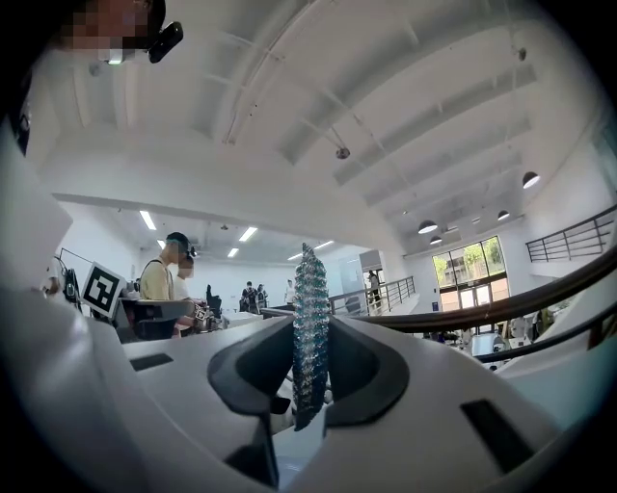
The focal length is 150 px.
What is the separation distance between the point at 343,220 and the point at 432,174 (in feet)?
9.719

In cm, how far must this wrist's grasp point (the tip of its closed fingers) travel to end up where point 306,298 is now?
2.5

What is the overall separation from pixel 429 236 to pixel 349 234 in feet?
15.065

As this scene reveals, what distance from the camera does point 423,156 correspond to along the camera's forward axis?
8.854 ft

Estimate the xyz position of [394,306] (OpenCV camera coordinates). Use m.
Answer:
(2.890, 2.113, 4.371)

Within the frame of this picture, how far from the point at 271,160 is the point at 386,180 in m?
3.018

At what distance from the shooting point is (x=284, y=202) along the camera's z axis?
2.415 m

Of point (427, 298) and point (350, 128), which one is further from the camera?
point (427, 298)

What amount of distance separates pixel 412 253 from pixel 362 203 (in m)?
3.795

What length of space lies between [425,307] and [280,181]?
748.1 cm

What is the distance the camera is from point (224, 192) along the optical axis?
5.737 feet

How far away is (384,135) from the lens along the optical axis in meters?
2.385

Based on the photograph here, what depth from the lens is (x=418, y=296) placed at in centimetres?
547.2

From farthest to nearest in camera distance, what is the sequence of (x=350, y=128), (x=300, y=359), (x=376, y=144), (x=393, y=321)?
(x=376, y=144)
(x=350, y=128)
(x=393, y=321)
(x=300, y=359)

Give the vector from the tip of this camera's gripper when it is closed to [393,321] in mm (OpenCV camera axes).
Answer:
(420, 324, 510)

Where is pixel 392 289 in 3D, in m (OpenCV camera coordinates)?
(2.931, 1.574, 4.667)

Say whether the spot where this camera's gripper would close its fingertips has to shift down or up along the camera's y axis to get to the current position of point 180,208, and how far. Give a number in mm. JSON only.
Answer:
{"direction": "up", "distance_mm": 487}

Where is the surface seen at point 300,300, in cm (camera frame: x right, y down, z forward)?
(-0.7, 3.6, 9.1)

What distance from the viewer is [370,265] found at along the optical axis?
5446 mm

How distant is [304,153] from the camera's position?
2.525 m

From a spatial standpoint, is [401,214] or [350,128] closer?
[350,128]

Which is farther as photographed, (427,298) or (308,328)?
(427,298)

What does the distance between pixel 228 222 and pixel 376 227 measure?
426.8 centimetres

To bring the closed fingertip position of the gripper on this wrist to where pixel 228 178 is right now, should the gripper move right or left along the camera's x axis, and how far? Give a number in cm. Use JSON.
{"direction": "left", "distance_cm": 117.4}

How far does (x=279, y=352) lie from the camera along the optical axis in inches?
3.05

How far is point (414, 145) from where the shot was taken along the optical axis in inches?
98.20

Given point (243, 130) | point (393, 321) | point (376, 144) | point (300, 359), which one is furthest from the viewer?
point (376, 144)
